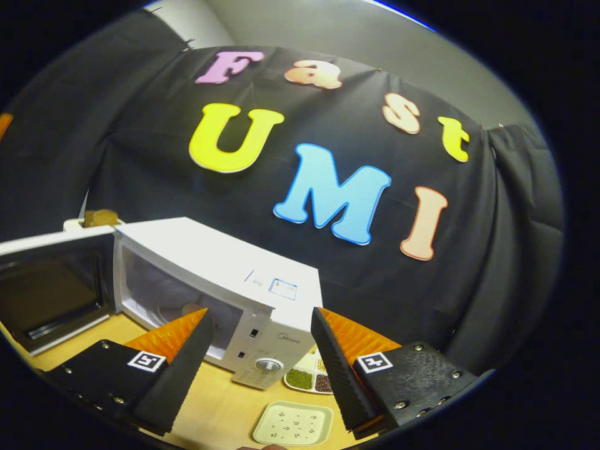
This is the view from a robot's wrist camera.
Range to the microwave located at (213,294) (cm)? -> 25.5 centimetres
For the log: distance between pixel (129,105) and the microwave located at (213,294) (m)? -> 1.021 metres
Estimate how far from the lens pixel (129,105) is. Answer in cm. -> 48.8 centimetres
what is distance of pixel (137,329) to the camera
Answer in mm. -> 270 millimetres
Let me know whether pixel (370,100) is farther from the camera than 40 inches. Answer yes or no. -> no
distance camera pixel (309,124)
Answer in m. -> 0.623 metres
